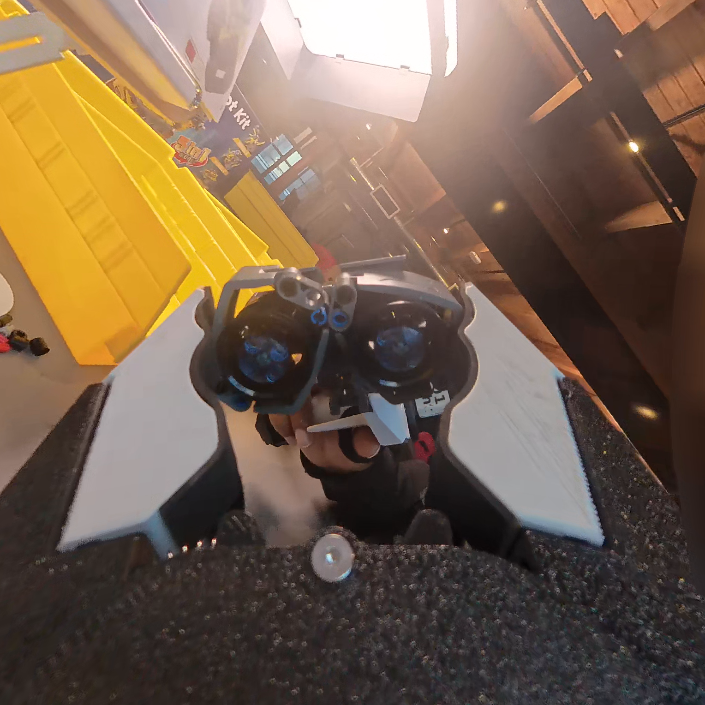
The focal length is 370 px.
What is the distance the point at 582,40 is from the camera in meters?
2.28

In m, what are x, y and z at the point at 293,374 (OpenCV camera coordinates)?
(-0.019, 0.006, 0.120)

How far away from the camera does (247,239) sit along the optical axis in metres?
0.60

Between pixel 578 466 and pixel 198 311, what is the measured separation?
104 millimetres

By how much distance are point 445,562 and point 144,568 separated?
0.04m

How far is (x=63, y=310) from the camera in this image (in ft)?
0.77

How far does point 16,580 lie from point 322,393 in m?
0.21

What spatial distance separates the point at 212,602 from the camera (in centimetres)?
5.0

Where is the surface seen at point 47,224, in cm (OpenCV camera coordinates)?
(-20.5, -8.8, 23.7)

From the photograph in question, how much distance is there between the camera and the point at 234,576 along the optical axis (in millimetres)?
52

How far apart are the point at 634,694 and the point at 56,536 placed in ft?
0.26

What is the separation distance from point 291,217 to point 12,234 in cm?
465.4

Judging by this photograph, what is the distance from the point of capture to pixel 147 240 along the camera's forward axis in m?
0.22

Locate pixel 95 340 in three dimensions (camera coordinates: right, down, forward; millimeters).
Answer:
(-162, -10, 230)

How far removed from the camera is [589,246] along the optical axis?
3.79 m

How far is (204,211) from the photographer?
439 mm

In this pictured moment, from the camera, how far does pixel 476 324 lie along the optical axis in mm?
110
